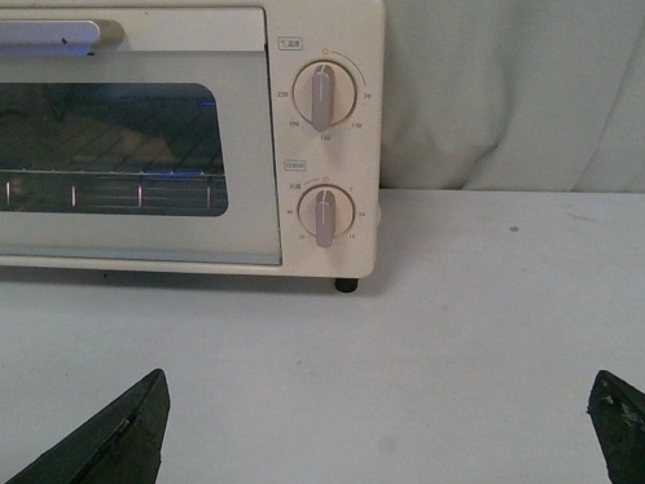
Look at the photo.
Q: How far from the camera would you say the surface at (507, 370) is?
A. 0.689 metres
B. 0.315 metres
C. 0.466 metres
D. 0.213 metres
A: B. 0.315 metres
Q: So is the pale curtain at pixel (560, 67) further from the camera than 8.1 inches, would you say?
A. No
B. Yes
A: B. Yes
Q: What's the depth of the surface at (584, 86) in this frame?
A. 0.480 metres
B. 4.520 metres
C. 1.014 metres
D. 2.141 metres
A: A. 0.480 metres
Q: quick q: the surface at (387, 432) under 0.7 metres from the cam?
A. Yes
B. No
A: A. Yes
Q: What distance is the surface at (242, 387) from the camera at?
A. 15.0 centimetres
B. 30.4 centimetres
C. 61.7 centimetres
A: B. 30.4 centimetres
